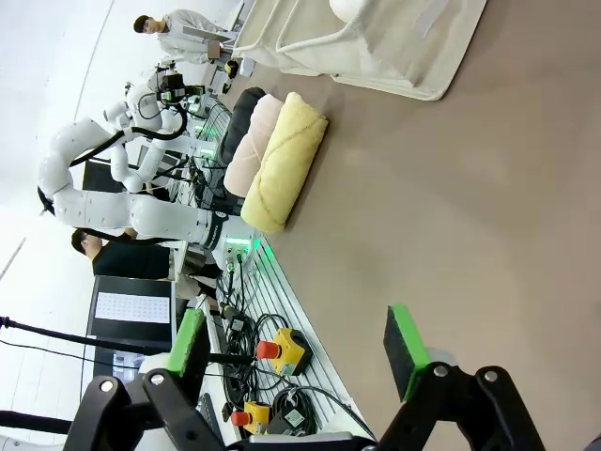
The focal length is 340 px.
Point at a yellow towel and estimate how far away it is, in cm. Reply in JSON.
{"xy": [297, 136], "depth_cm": 50.4}
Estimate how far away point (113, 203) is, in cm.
88.2
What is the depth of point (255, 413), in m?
0.725
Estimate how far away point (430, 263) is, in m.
0.301
